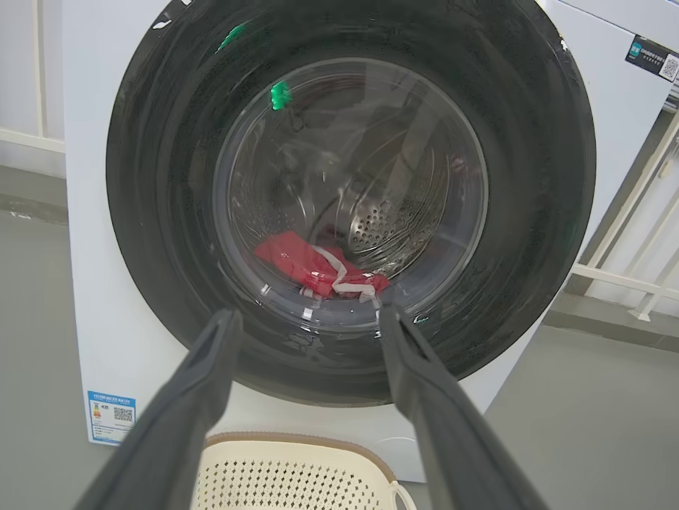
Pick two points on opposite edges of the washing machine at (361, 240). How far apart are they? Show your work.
Physical size ≈ 52.2 cm
Endpoints: (71, 240), (586, 240)
Size in pixels = 586 − 71 = 515 px
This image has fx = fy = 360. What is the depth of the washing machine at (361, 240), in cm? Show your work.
Depth = focal length × physical size ÷ size in pixels = 360 × 52.2 ÷ 515 = 36.5 cm
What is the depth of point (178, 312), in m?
0.381
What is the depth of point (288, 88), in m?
0.332
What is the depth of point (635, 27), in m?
0.302
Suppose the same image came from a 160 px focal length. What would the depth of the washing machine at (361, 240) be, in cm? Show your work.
Depth = focal length × physical size ÷ size in pixels = 160 × 52.2 ÷ 515 = 16.2 cm
